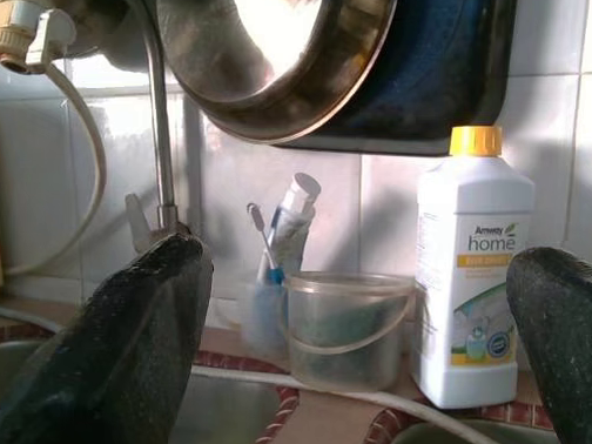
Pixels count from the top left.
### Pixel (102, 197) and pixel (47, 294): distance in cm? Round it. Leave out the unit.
17

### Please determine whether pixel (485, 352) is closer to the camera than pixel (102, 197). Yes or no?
yes

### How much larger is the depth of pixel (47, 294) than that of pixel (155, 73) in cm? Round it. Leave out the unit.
14

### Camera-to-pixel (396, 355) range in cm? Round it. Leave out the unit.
39

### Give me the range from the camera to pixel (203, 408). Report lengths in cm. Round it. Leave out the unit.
47

